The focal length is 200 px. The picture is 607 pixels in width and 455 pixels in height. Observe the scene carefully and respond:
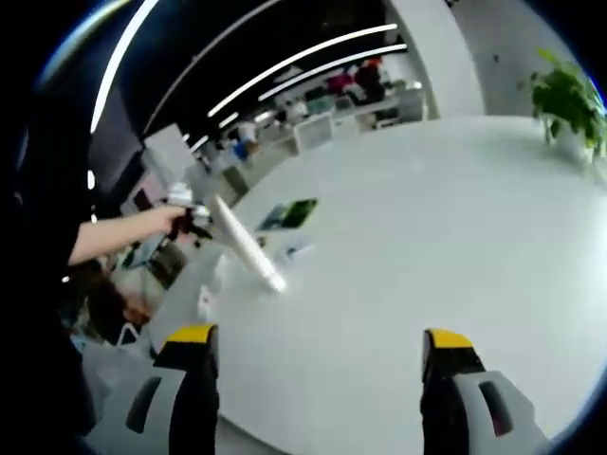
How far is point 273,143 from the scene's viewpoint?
2538 mm

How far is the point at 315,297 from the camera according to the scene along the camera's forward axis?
0.282m

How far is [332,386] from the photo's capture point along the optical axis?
6.75 inches

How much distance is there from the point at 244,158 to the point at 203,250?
2.589m

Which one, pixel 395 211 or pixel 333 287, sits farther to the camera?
pixel 395 211

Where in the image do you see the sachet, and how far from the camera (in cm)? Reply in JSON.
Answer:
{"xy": [289, 214], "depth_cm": 51.9}

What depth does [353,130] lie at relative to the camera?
211.0 cm

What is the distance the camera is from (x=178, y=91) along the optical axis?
2.440m

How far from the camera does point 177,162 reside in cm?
336.1

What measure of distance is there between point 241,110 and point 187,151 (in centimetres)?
191.9

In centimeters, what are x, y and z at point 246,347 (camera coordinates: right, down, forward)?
(-10.2, 16.1, 25.3)

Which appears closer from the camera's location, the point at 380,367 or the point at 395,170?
the point at 380,367

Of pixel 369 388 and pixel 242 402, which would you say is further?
pixel 242 402

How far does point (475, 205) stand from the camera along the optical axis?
268 mm

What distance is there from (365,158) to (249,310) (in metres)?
0.574

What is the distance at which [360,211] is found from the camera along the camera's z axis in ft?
1.309

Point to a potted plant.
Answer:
[567, 100]

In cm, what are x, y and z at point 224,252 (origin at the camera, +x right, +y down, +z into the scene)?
(-25.7, 4.1, 52.6)

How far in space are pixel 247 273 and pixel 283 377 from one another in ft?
0.805
